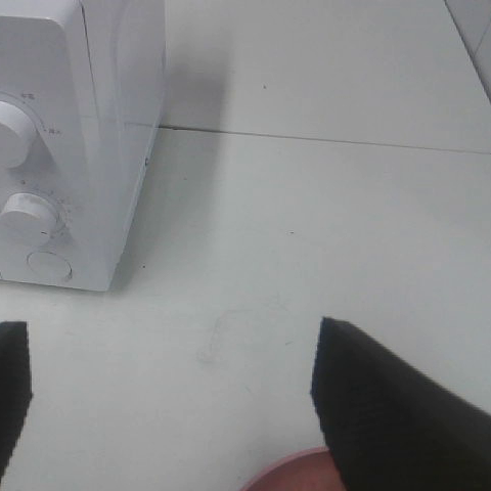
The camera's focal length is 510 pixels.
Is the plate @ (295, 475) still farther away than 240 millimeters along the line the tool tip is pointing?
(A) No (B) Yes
(A) No
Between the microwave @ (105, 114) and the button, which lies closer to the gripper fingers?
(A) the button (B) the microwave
(B) the microwave
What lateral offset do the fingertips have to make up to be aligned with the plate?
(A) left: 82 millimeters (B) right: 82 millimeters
(B) right: 82 millimeters
